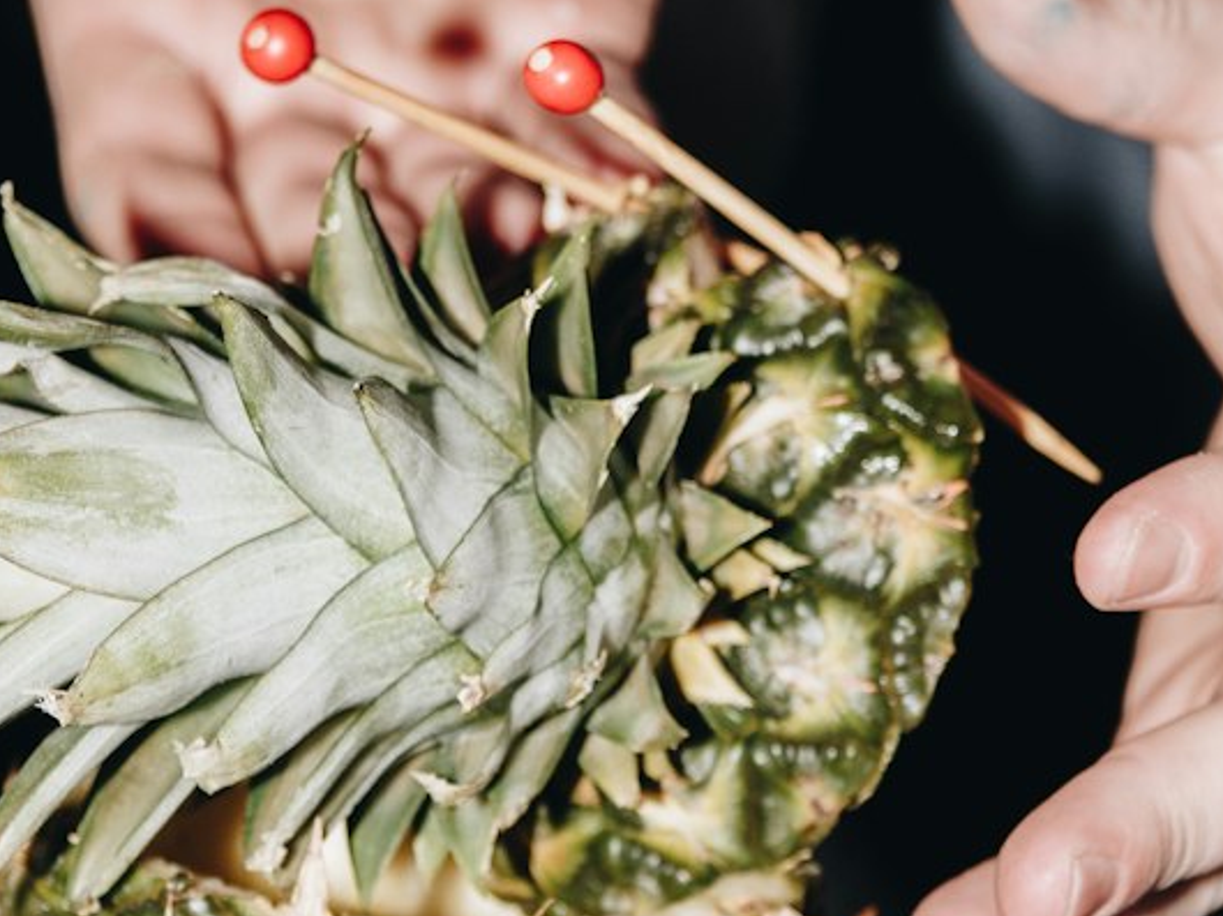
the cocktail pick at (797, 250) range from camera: 648 millimetres.
